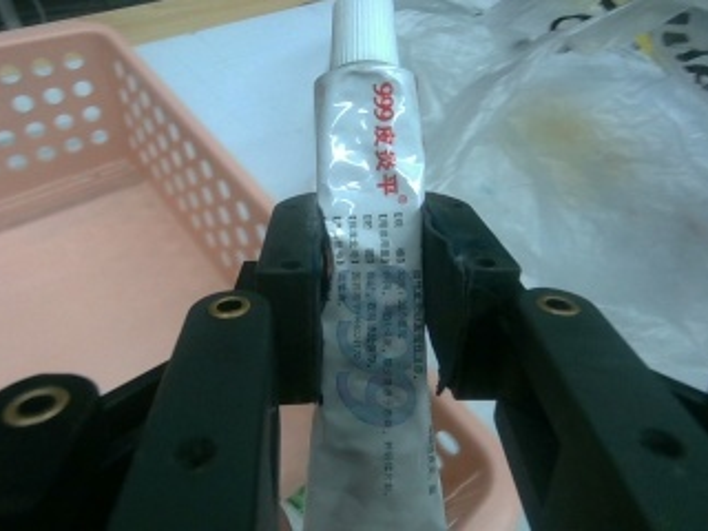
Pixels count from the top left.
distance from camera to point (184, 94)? That's 13.7 in.
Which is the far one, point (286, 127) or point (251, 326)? The farther one is point (286, 127).
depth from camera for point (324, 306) Close to 3.9 in.
